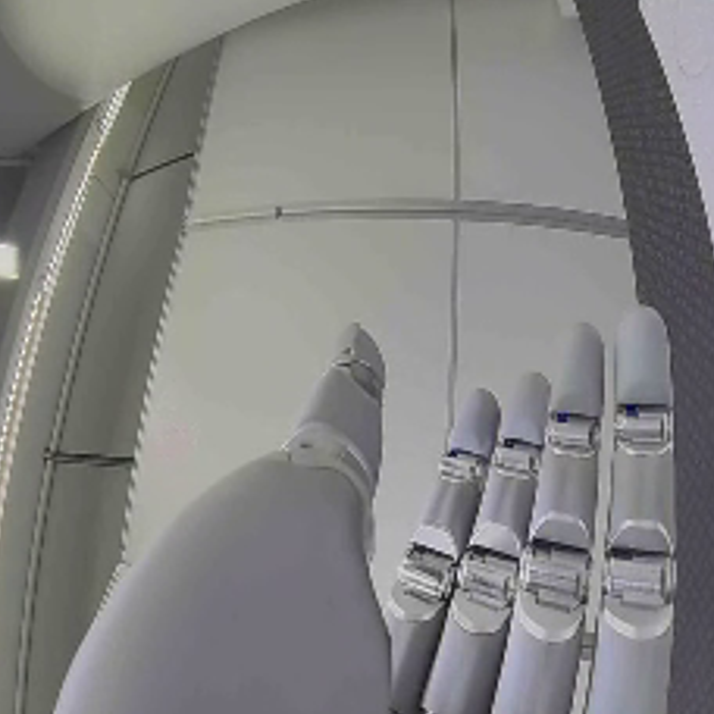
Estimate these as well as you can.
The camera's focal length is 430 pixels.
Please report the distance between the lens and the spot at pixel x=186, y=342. 1014mm, roughly.
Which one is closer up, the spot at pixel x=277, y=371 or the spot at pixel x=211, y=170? Looks like the spot at pixel x=277, y=371.
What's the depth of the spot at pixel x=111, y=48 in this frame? 1026mm.
